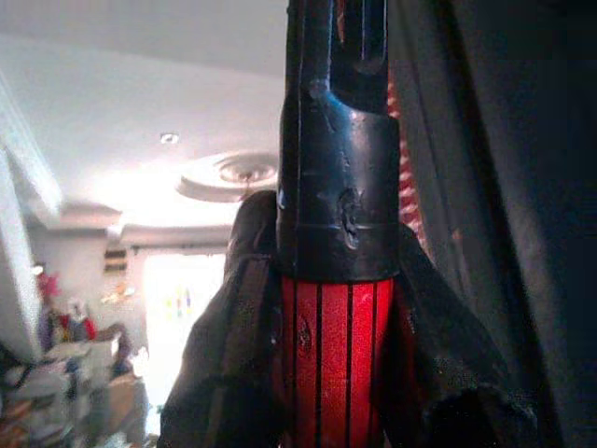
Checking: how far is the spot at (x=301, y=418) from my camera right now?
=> 6.6 cm
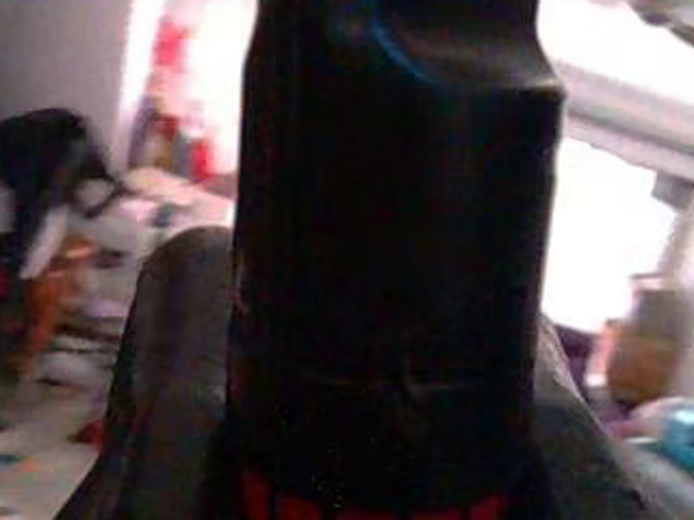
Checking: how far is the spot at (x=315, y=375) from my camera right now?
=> 6.1 cm
